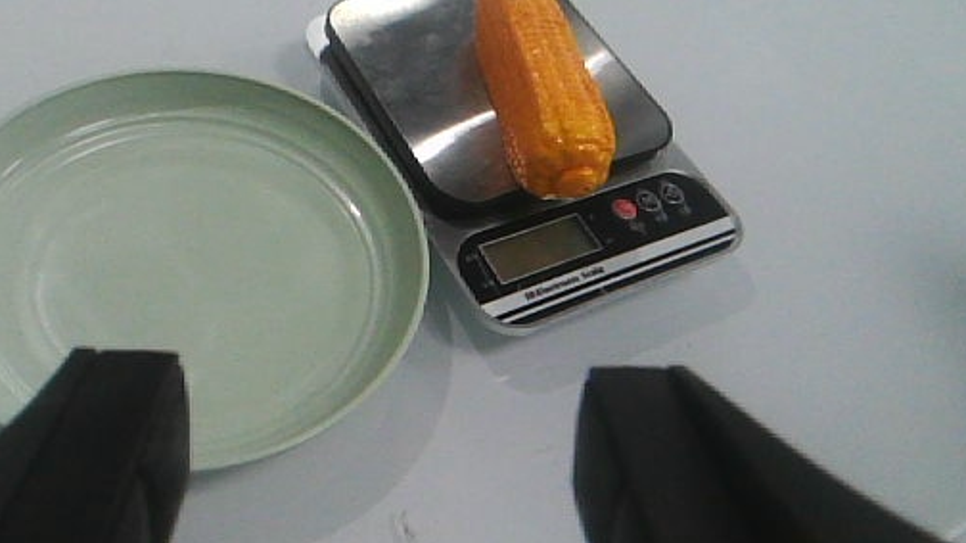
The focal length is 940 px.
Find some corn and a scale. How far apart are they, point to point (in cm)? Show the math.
Corn: at (556, 127), depth ~ 38.8 cm
Scale: at (535, 261), depth ~ 41.0 cm
Offset across the image ~ 5.7 cm
Depth offset = 41.0 - 38.8 = 2.2 cm
Total distance = sqrt(offset across the image**2 + depth offset**2) = sqrt(5.7**2 + 2.2**2) = 6.1 cm
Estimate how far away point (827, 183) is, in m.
0.51
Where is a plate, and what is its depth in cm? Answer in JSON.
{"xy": [211, 219], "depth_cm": 41.5}
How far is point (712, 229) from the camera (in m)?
0.44
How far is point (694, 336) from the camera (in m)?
0.43
